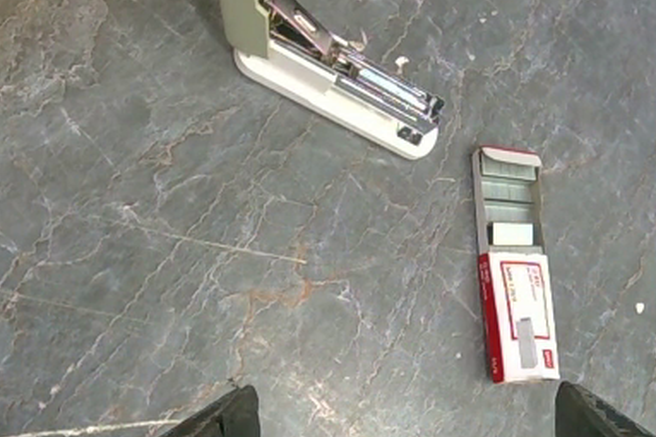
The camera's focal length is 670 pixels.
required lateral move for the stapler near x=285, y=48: Left
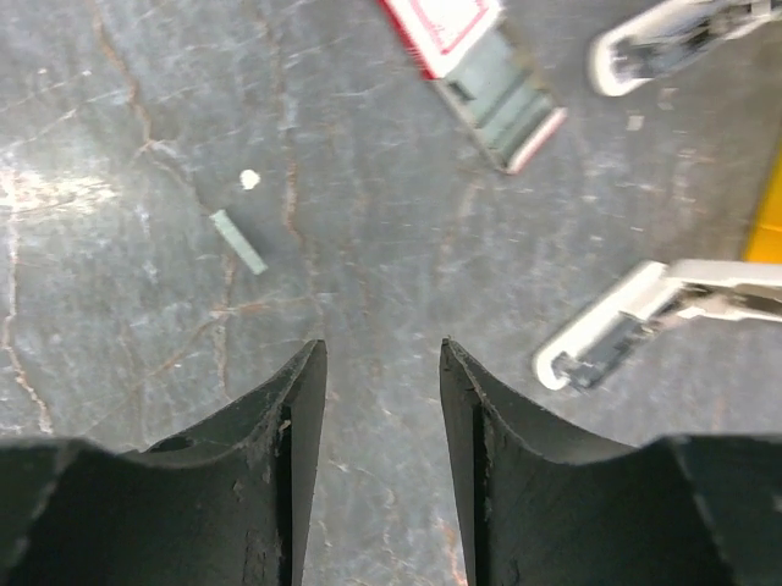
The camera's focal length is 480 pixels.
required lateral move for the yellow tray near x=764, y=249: Right
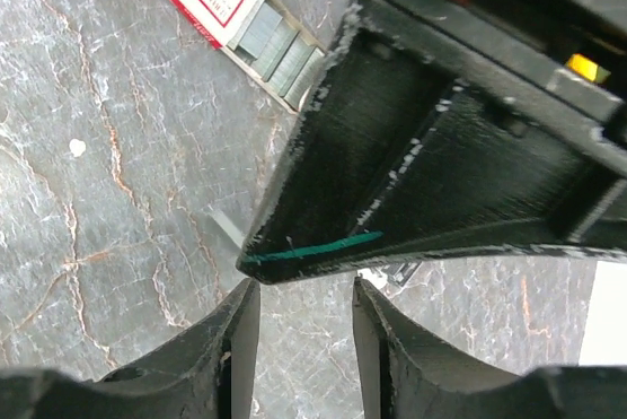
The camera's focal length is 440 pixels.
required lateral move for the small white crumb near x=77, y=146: Left
